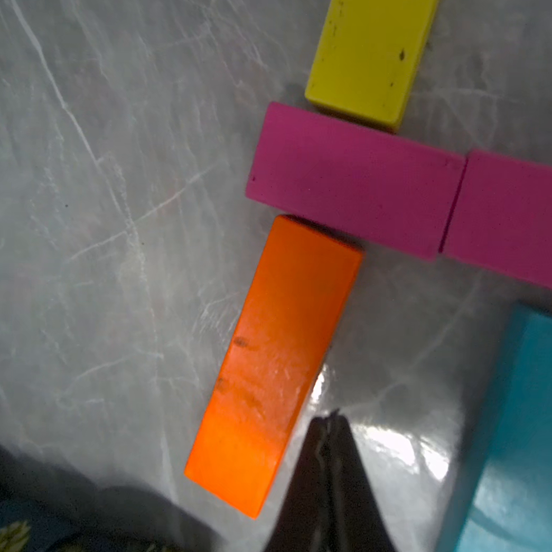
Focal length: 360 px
- Judging by the image, how wide do you think the orange block @ x=277, y=358 is? I need it in centimeters. Reply in plain English.
- roughly 2.9cm
- What's your best estimate of how long the orange block @ x=277, y=358 is? I need it in centimeters. Reply in plain English.
- It measures roughly 8.8cm.
